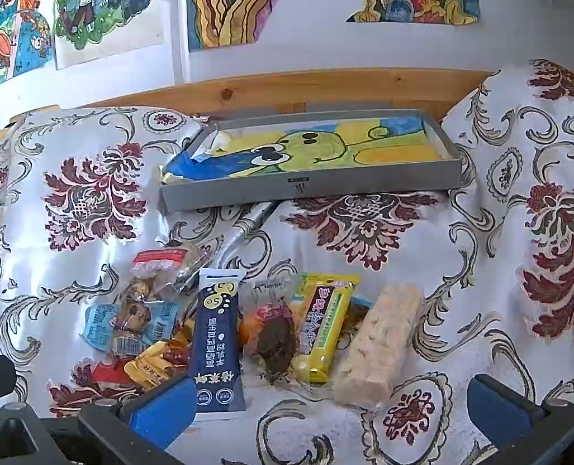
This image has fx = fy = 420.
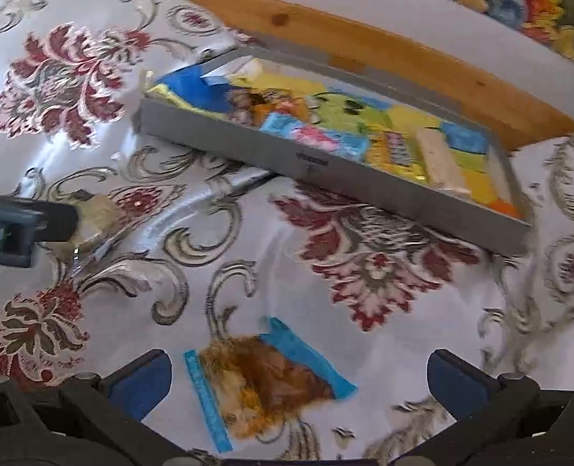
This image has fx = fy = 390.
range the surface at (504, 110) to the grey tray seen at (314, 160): 32.5cm
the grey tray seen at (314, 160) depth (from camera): 30.5cm
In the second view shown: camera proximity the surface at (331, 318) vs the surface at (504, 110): the surface at (331, 318)
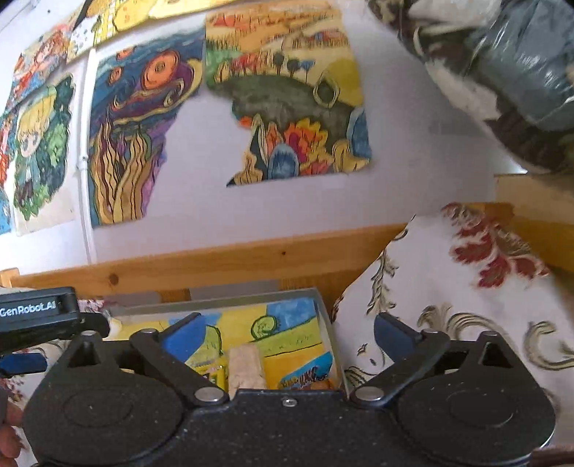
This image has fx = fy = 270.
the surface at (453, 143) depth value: 42.1cm
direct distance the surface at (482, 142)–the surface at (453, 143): 7.5cm
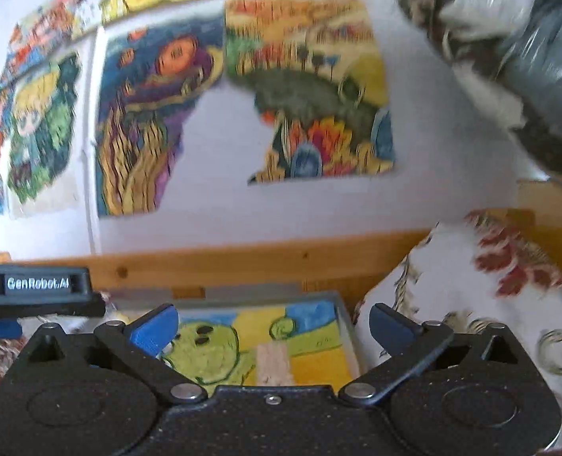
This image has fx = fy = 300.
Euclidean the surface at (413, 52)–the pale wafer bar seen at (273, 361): 53.5cm
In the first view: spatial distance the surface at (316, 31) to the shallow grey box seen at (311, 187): 38.5cm
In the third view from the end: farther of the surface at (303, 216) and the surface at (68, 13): the surface at (68, 13)
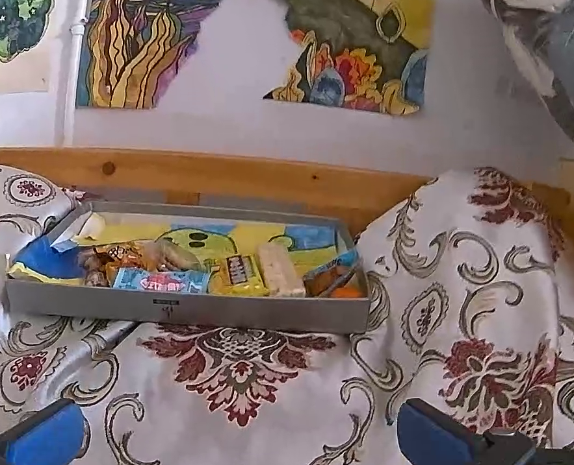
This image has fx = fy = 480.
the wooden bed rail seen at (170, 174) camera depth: 65.6cm
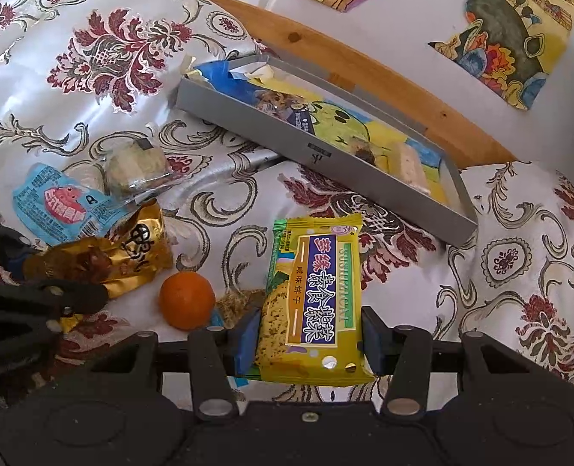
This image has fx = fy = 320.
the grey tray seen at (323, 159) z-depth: 30.4cm
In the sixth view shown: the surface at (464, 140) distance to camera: 47.5cm
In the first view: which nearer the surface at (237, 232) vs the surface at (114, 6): the surface at (237, 232)
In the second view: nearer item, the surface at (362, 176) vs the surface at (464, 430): the surface at (464, 430)
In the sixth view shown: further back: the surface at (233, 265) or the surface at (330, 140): the surface at (330, 140)
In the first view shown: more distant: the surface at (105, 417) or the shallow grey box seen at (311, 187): the shallow grey box seen at (311, 187)
